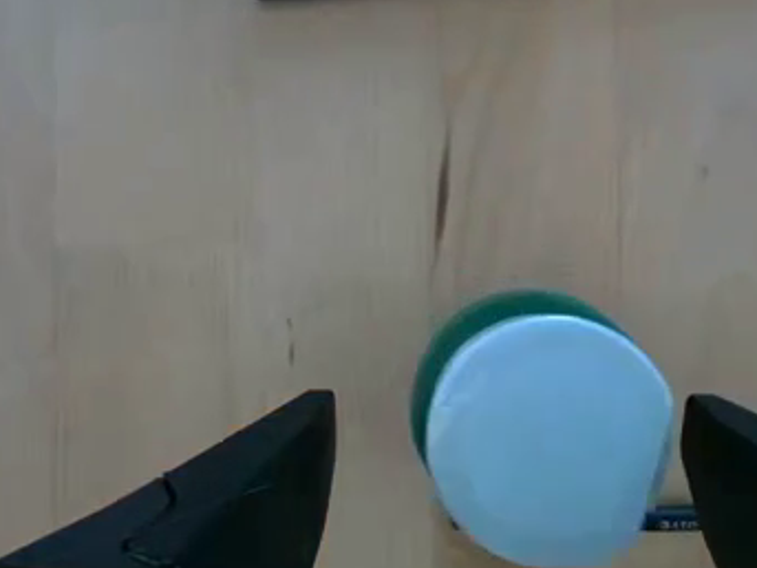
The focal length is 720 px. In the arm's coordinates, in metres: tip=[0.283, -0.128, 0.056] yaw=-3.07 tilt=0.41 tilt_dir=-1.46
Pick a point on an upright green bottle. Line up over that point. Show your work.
Upright green bottle: pixel (544, 432)
Spot straight below the gripper: (507, 423)
Gap right in the picture: about 0.001 m
Gap up in the picture: about 0.003 m
Picture right, in the arm's axes = (cos(yaw), sin(yaw)) = (cos(-3.07), sin(-3.07)) = (-0.997, -0.072)
Picture up, in the arm's axes = (-sin(yaw), cos(yaw)) = (0.072, -0.997)
Move = gap right * picture right + gap up * picture up = 0.001 * (-0.997, -0.072) + 0.003 * (0.072, -0.997) = (-0.001, -0.003) m
Goal = tip + move = (0.283, -0.128) + (-0.001, -0.003) = (0.282, -0.131) m
Distance to move = sqrt((-0.001)^2 + (-0.003)^2) = 0.003 m
Lined up before the move (within 0.02 m)? 0.003 < 0.02, so yes
